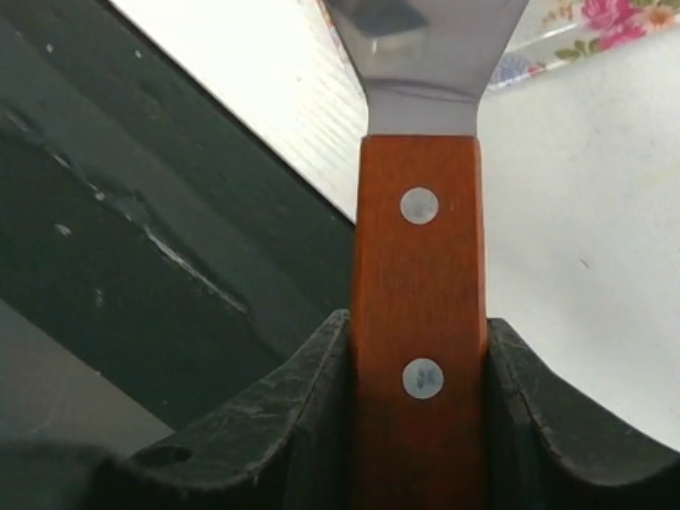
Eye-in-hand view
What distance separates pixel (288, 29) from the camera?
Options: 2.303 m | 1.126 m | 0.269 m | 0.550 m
0.269 m
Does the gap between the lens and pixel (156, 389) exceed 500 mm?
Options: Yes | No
No
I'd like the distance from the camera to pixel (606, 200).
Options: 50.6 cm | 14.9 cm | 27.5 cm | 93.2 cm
27.5 cm
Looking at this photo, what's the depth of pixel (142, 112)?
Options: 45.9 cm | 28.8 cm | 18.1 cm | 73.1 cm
28.8 cm
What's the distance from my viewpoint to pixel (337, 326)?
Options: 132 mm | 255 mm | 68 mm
132 mm
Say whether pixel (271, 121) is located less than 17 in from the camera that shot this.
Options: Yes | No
Yes
